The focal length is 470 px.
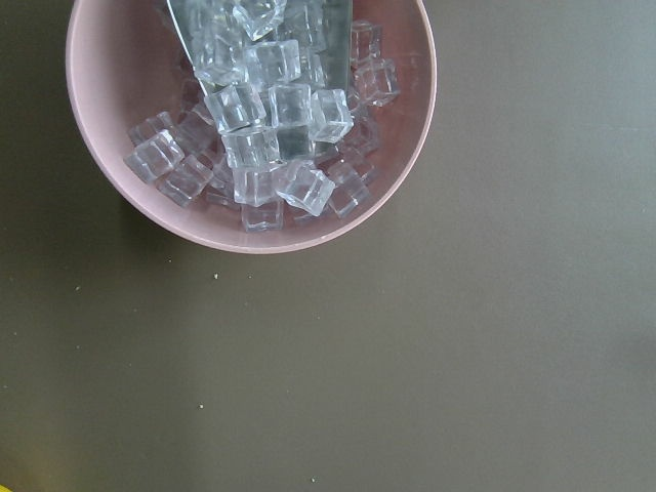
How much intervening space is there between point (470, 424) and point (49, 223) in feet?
1.18

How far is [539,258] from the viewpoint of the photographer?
387 millimetres

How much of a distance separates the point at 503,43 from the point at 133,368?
14.91 inches

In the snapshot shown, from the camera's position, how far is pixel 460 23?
0.37 m

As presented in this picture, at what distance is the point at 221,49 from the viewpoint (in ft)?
0.85

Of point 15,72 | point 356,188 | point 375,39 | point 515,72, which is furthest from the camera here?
point 515,72

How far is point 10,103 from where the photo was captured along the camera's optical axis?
331mm

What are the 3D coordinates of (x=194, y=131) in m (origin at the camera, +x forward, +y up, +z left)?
(0.296, 0.070, 0.084)

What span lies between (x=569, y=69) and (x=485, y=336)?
0.744 ft

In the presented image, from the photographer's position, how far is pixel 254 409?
36.4cm

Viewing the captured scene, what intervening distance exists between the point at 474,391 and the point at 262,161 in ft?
0.83

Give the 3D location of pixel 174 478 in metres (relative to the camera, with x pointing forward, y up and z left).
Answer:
(0.359, -0.178, 0.117)

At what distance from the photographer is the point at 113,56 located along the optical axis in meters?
0.28

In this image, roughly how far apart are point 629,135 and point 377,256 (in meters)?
0.23

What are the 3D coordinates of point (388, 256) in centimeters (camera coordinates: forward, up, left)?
(37.1, -1.0, -4.7)

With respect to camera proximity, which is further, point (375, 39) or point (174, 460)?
point (174, 460)

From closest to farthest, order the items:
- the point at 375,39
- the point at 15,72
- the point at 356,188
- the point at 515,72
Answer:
1. the point at 356,188
2. the point at 375,39
3. the point at 15,72
4. the point at 515,72

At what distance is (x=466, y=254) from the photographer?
0.38 m

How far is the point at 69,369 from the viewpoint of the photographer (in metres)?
0.35

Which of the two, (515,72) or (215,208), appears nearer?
(215,208)

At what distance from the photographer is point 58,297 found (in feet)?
1.12

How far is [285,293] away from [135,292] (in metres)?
0.11

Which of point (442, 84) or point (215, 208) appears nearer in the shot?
point (215, 208)
